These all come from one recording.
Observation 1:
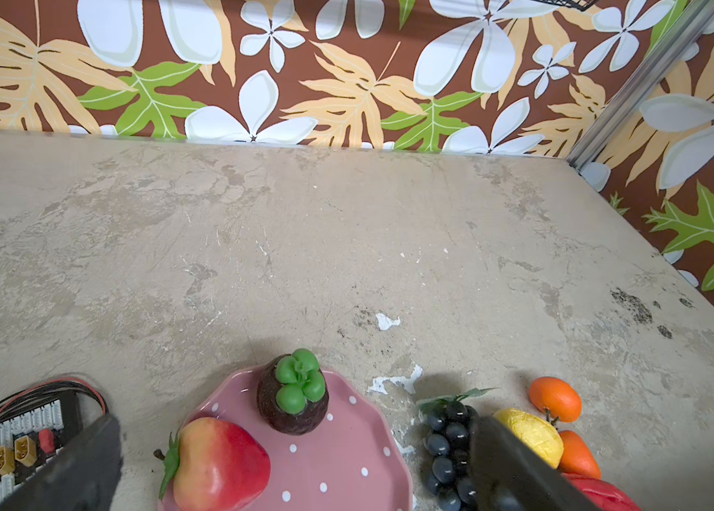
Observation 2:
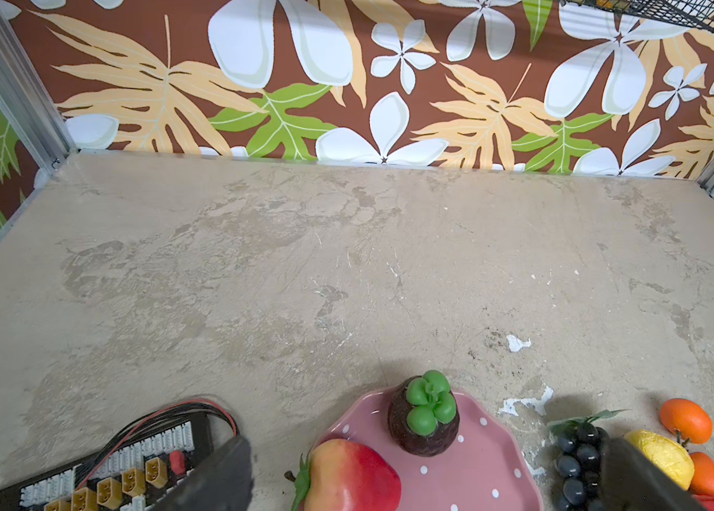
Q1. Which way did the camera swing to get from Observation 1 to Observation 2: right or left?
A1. Left.

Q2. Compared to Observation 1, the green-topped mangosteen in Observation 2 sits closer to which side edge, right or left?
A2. Right.

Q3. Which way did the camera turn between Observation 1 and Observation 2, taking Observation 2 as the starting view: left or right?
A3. Right.

